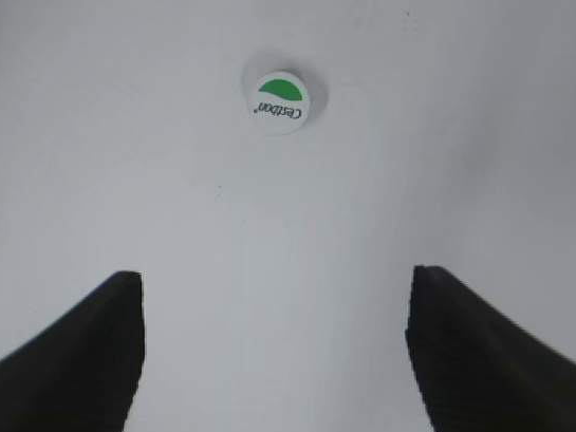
The direct distance between the surface at <526, 141> and the surface at <449, 240> works out to 2.5 in.
The direct distance between the surface at <181, 25> and the surface at <270, 426> works out to 8.6 in.
The direct distance between the surface at <256, 405> and the surface at <393, 146> works out to 6.3 in.
From the viewpoint of this photo, the surface at <275, 318> is 11.1 in away.
From the look of it, the surface at <181, 25> is 9.8 in from the camera.
In this image, the depth of the surface at <256, 405> is roughly 11.6 in.
